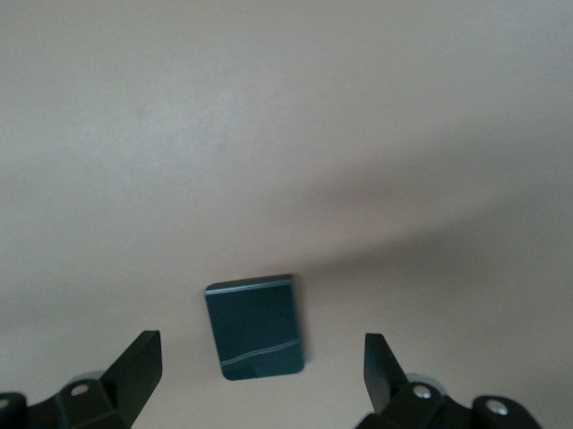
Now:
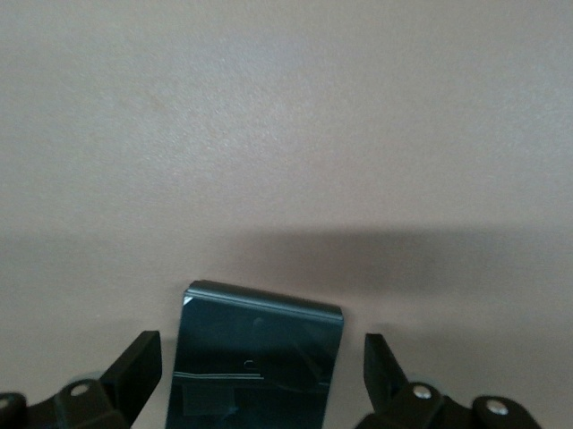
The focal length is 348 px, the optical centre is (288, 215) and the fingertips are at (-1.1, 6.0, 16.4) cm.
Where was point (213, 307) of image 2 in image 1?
[231, 300]
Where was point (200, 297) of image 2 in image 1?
[219, 293]
